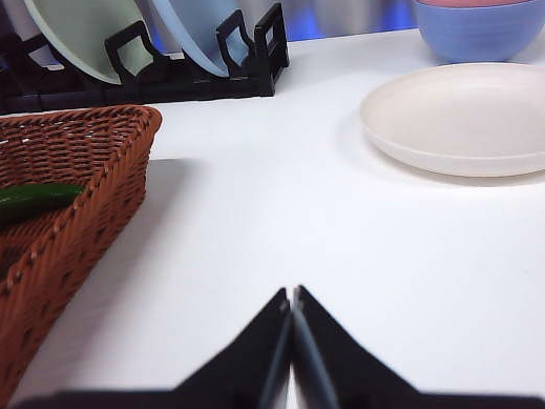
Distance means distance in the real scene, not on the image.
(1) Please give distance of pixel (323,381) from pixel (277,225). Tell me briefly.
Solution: Around 26.9 centimetres.
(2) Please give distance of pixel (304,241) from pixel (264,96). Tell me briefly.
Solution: Around 31.1 centimetres.
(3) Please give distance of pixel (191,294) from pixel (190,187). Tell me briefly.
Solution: Around 14.3 centimetres.
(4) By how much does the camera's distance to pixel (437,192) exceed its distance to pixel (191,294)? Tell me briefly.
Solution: About 5.4 centimetres further away.
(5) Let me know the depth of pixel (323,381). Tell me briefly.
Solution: That's 8.4 centimetres.
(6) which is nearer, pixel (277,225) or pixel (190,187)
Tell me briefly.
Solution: The closer one is pixel (277,225).
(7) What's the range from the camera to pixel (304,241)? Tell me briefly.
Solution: 33.1 centimetres.
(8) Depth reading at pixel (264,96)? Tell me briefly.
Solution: I'd estimate 59.5 centimetres.
